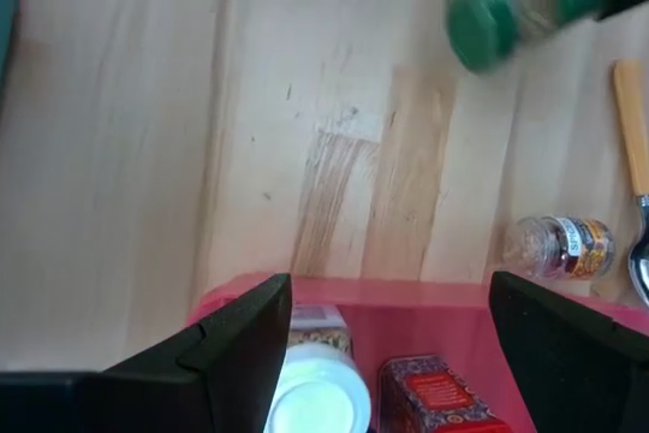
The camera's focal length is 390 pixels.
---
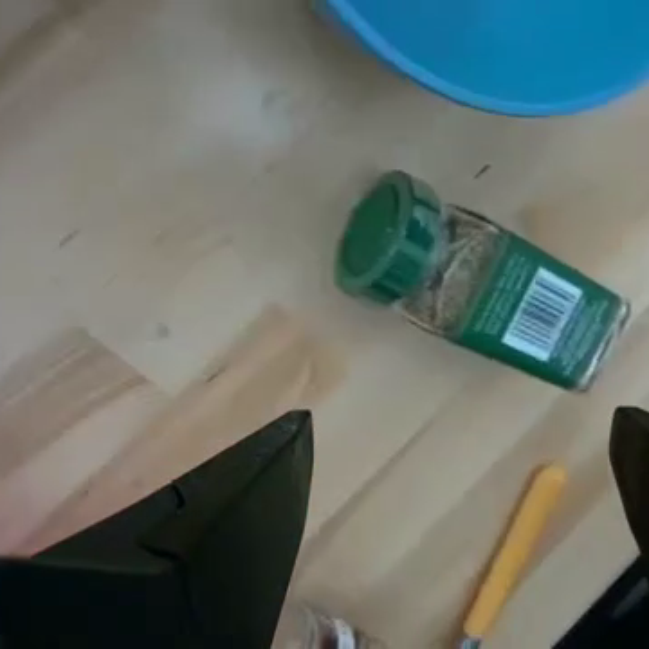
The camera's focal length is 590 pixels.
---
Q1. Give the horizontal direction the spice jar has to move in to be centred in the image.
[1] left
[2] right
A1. [1] left

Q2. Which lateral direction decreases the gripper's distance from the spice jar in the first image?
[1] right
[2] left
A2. [1] right

